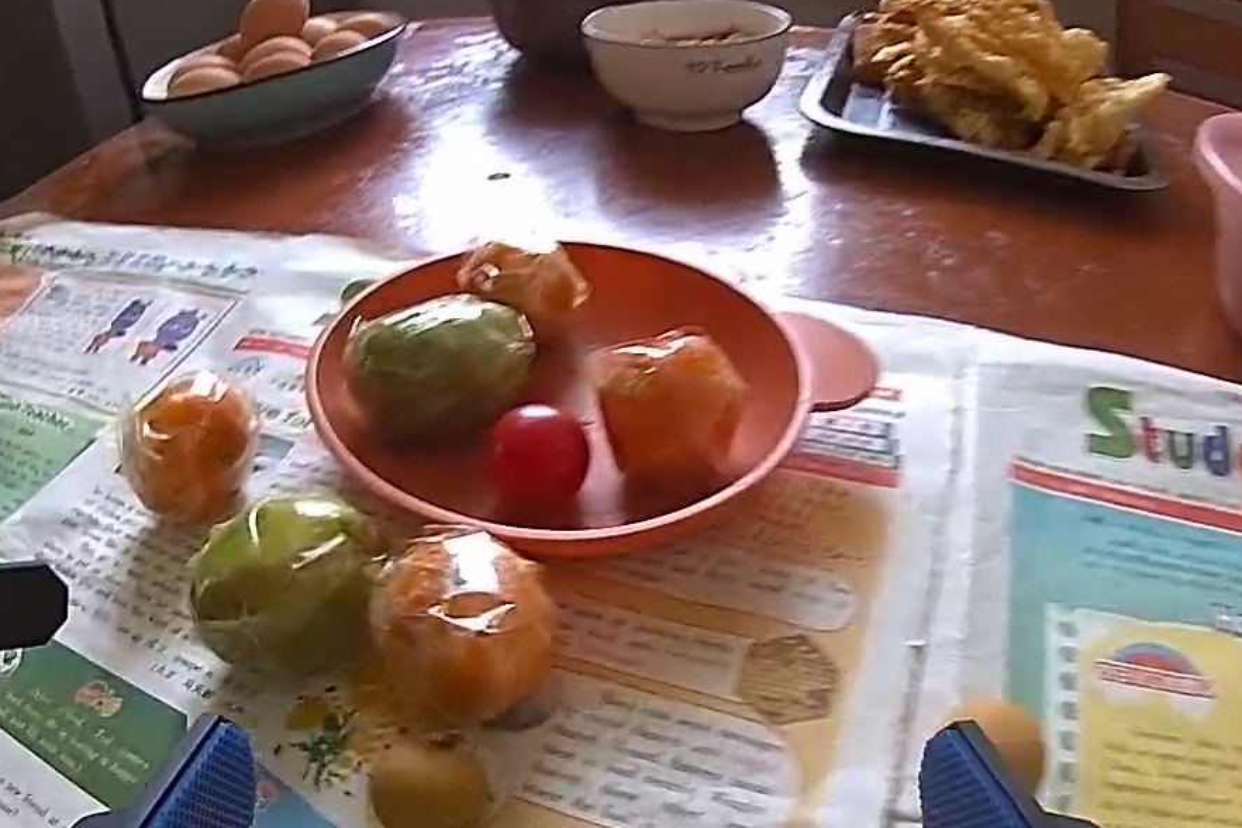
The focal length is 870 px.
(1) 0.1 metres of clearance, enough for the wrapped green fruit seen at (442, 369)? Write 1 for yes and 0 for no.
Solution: 1
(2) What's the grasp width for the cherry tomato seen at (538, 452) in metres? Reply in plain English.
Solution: Best guess: 0.027 metres.
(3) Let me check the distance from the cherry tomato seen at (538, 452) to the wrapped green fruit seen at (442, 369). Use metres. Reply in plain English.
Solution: Straight line: 0.039 metres.
